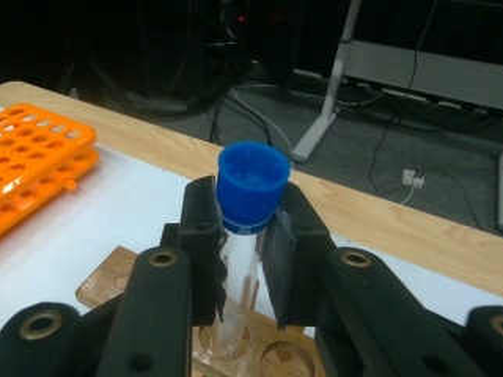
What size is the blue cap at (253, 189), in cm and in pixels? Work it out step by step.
Physical size ≈ 2.3 cm
Opposite edges: (253, 142), (253, 233)
Size in the image = 233 − 142 = 91 px
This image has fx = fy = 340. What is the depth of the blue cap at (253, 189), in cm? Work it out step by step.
Distance = focal length × physical size / size in the image = 340 × 2.3 / 91 = 8.6 cm
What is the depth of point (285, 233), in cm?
8.0
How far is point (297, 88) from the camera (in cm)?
196.5
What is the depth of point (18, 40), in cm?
131.4
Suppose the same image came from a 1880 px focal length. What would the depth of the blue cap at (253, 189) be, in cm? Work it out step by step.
Distance = focal length × physical size / size in the image = 1880 × 2.3 / 91 = 47.5 cm
